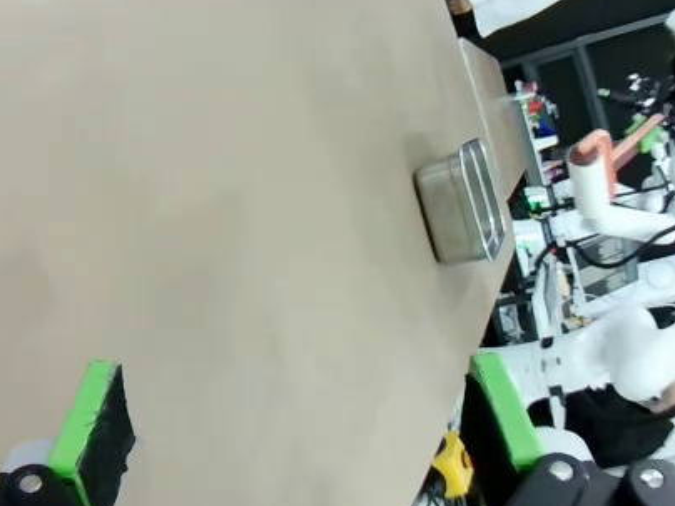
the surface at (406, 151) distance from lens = 62.3 cm
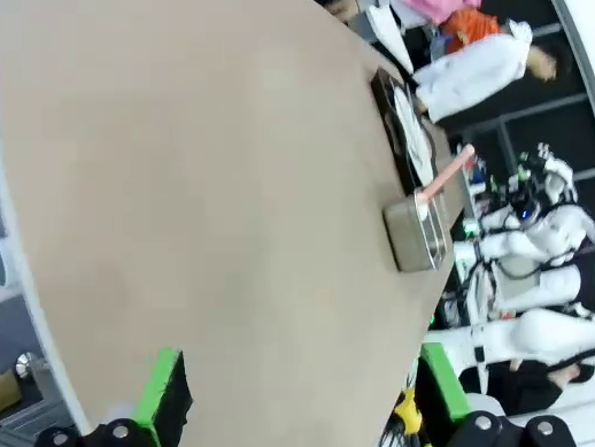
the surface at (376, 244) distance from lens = 56.1 cm
